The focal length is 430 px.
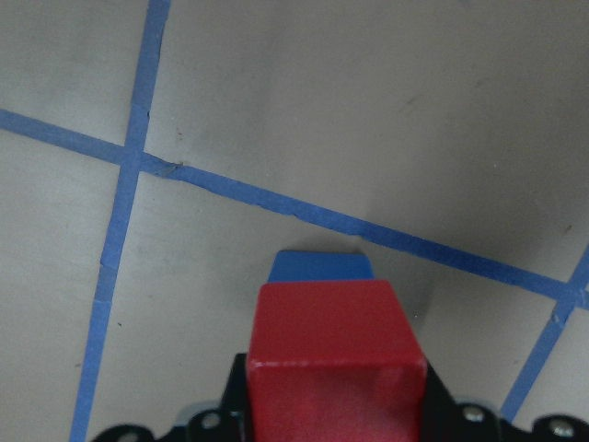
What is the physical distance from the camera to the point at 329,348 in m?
0.12

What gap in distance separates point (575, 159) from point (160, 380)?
250 millimetres

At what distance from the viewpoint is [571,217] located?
0.21 meters

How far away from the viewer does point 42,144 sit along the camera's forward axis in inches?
8.54

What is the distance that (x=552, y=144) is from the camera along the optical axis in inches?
7.92

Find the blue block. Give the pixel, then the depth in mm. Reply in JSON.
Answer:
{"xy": [323, 267], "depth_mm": 205}

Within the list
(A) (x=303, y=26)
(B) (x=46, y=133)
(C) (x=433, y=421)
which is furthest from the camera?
(B) (x=46, y=133)

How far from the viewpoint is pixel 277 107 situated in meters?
0.20

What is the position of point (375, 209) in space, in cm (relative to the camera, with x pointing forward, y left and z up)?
(21.5, -4.0, 0.6)

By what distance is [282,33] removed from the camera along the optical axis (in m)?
0.20

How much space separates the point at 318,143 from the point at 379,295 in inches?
3.51

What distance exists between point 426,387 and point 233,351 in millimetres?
140

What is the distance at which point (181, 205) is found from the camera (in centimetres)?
22.1

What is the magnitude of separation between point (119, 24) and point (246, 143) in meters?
0.08

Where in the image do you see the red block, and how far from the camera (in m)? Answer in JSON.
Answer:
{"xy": [335, 349], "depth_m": 0.122}

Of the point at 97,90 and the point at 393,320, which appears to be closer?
the point at 393,320

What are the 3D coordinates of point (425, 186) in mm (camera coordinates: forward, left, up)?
(210, -63, 17)

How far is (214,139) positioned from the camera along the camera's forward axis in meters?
0.21

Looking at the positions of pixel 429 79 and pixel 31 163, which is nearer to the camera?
pixel 429 79
